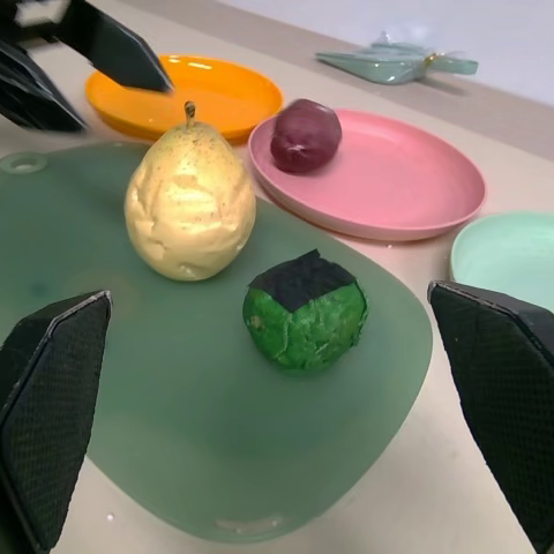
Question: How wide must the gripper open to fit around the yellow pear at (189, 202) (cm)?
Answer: 7 cm

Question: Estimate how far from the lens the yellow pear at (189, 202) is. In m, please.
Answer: 0.22 m

